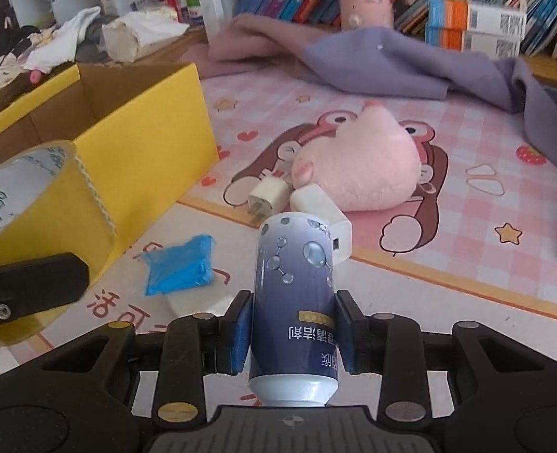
In this image, the depth of the spot at [161, 290] is roughly 260 millimeters.
The spot at [463, 69] appears at a camera distance of 434 millimeters.
The depth gap between the spot at [262, 382] and the farther spot at [477, 89] is 320 millimeters.
Comparing the spot at [38, 116] with the spot at [259, 194], the nearer to the camera is the spot at [259, 194].
As far as I can tell, the spot at [368, 339] is 97 millimeters from the camera.
